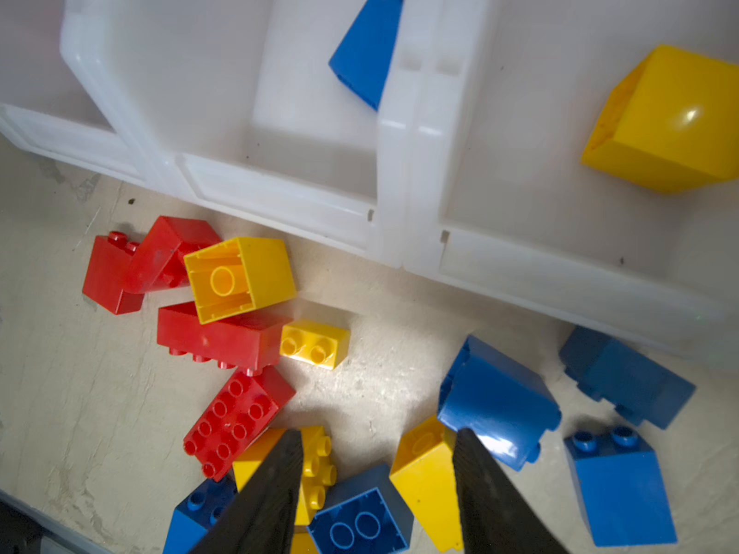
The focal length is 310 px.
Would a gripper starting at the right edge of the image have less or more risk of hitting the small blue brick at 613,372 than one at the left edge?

more

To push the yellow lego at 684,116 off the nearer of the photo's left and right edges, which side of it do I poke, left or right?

left

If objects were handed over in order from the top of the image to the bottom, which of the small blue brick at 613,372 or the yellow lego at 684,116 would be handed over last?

the small blue brick

